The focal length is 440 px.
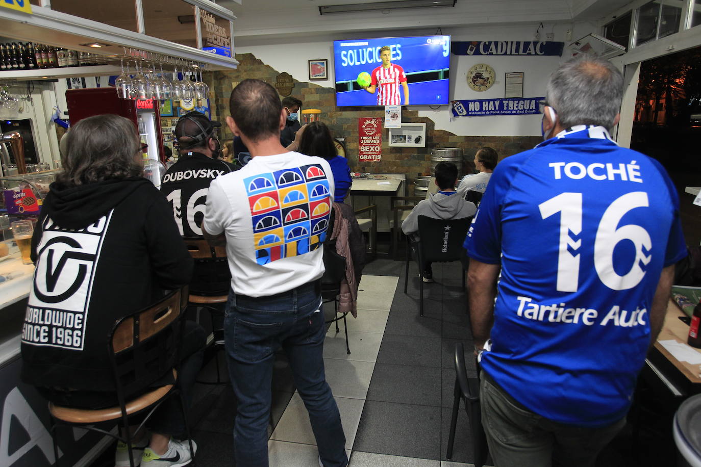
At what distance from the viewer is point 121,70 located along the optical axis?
3.13 m

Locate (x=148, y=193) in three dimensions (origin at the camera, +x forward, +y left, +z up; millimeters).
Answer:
(1449, 671, 133)

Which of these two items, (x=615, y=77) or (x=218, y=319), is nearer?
(x=615, y=77)

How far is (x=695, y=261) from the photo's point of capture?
2033 millimetres

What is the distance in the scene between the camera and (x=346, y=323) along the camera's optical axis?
2.80 m

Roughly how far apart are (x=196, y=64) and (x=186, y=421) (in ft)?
8.18

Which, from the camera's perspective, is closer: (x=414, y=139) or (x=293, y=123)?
(x=293, y=123)

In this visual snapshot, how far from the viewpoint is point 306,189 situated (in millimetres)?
1410

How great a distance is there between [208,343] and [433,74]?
4021 millimetres

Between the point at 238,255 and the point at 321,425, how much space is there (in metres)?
0.74

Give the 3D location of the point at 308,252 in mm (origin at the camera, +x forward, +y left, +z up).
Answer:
(1469, 140, -65)

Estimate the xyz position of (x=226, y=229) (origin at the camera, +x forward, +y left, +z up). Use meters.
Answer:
(1.34, 0.38, 0.01)

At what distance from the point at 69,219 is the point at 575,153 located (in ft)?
4.68

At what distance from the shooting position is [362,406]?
88.7 inches

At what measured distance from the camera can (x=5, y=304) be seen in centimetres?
148

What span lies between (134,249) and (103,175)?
269 millimetres

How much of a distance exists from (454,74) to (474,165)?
1130mm

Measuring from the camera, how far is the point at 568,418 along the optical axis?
96 cm

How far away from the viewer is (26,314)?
138 centimetres

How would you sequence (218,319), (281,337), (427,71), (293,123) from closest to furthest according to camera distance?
(281,337)
(218,319)
(293,123)
(427,71)

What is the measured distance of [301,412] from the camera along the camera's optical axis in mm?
2207

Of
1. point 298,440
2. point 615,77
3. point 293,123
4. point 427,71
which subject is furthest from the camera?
point 427,71

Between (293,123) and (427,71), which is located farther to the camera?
(427,71)
